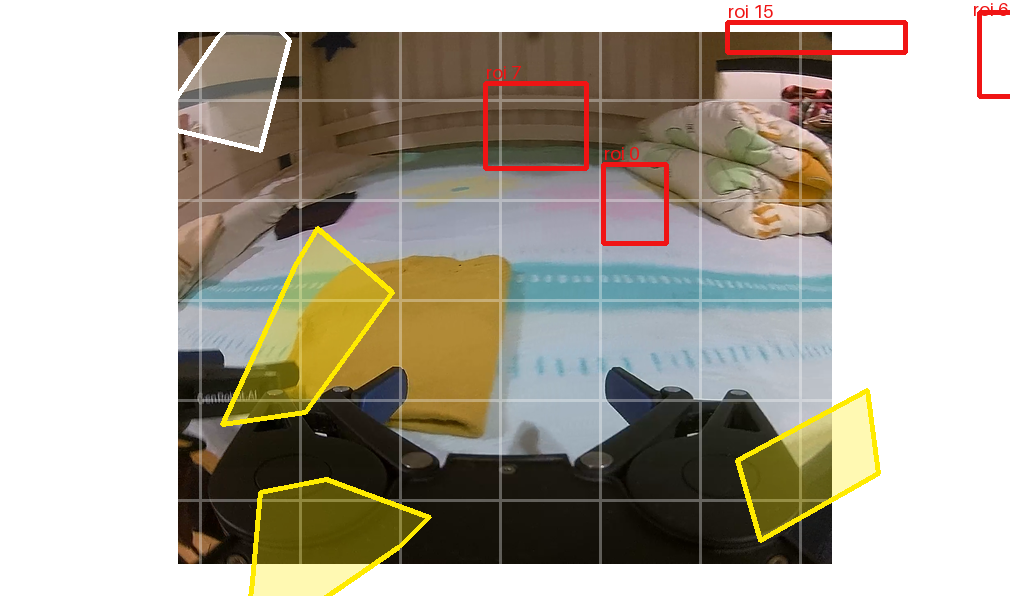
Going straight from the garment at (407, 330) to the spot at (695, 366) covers 24 centimetres.
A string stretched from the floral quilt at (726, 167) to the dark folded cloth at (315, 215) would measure 93 centimetres.
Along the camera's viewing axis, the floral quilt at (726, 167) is 45 centimetres out.
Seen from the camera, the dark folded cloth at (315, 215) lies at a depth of 62 centimetres.
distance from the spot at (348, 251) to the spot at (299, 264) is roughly 9 centimetres
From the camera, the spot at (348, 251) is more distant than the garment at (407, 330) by 22 centimetres.
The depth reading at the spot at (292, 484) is 4 centimetres.
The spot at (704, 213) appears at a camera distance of 54 centimetres.
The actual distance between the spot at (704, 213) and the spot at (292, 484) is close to 72 centimetres.
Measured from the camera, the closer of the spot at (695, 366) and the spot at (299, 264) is the spot at (695, 366).
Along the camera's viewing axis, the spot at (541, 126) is 109 centimetres out.
